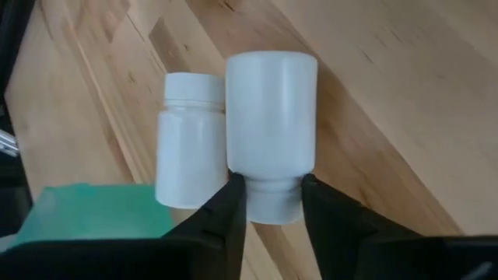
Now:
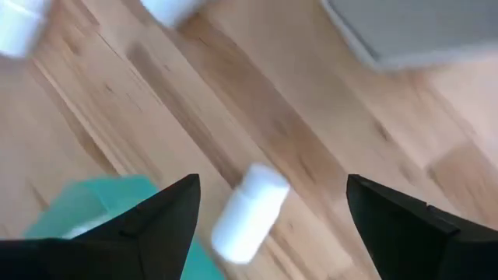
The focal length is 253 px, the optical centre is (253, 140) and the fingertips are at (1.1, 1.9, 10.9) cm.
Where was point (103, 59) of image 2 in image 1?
[129, 44]
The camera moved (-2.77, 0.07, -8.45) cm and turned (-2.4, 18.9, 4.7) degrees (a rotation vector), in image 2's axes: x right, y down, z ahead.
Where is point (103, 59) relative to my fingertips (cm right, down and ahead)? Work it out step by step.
In image 1: (129, 44)
Lens distortion: small
With the camera's turn undone = (129, 44) rotated by (2.4, -18.9, -4.7) degrees = (-16, 20)
Parallax in x = -16 - 103 = -119 px
Pixels from centre = -16 - 253 = -269 px
Depth = (focal length · move right - pixels from centre · move ahead) / parallax = (253 · (-2.77) - (-269) · (-8.45)) / (-119) = (-700.81 - 2273.05) / (-119) = -2973.86 / (-119) = 25.0 cm
Right of the camera ≈ -15.0 cm
Down from the camera ≈ -8.1 cm
Offset = (right, down, depth) - fingertips = (-15.0, -8.1, 25.0) - (1.1, 1.9, 10.9) = (-16.1, -10.0, 14.1) cm
Between the fingers? no
